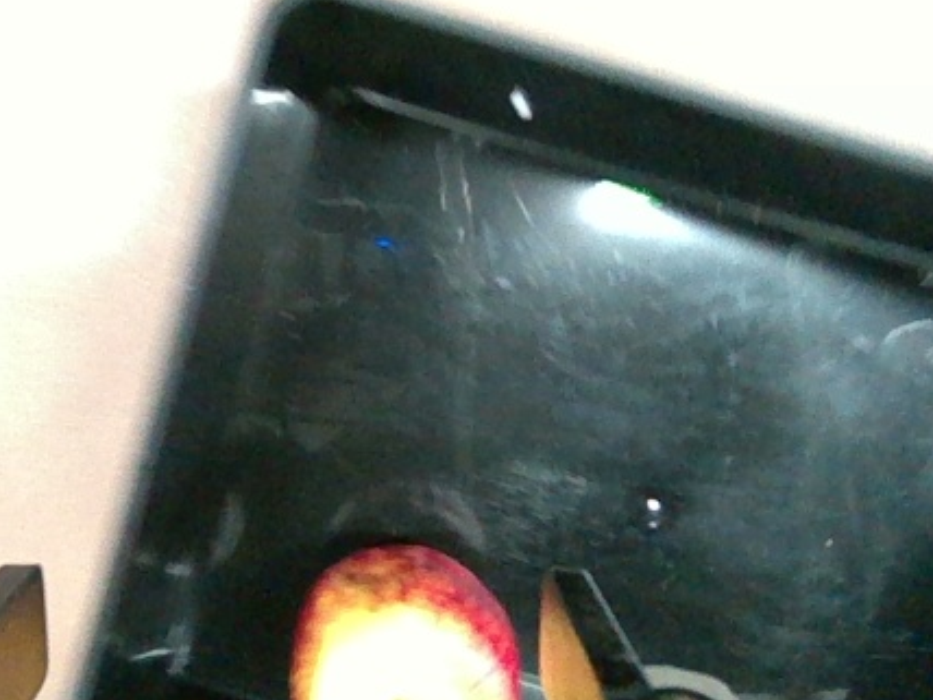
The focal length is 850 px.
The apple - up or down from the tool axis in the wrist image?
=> down
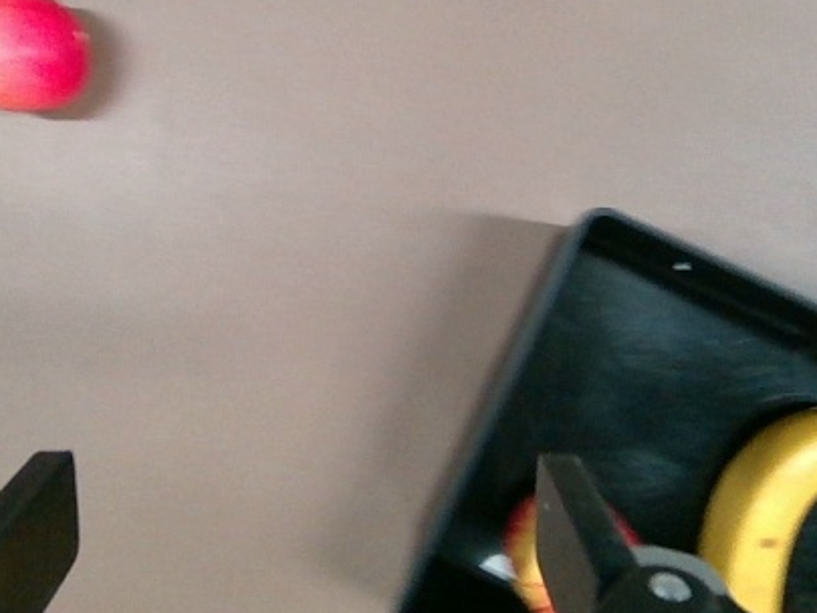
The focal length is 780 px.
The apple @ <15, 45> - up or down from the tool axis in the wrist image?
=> up
